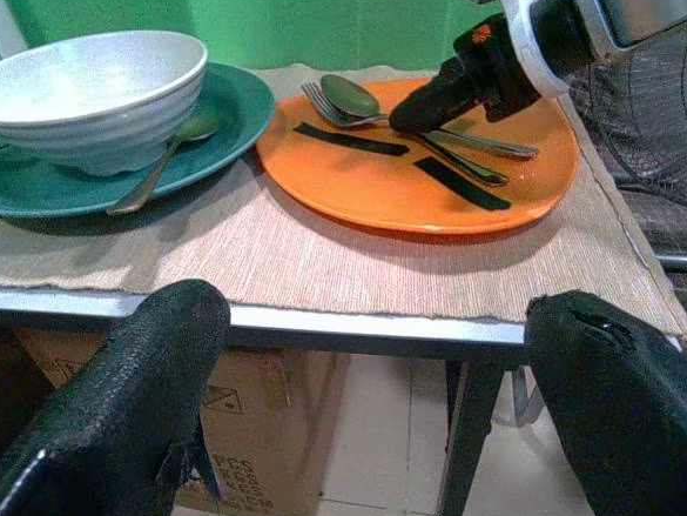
* **farther from camera (pixel 305,440 vs pixel 409,65):** Pixel 305,440.
* **depth reading for pixel 137,98:** 0.264 m.
* **pixel 114,511 vs pixel 502,38 farther:** Pixel 502,38.
* **dist pixel 409,65 to pixel 362,238:** 0.268 m.
* **distance from camera to pixel 81,201:** 0.289 m.
* **pixel 362,238 depth from viewpoint:** 0.277 m.
* **dist pixel 502,38 to pixel 137,98:** 0.202 m.
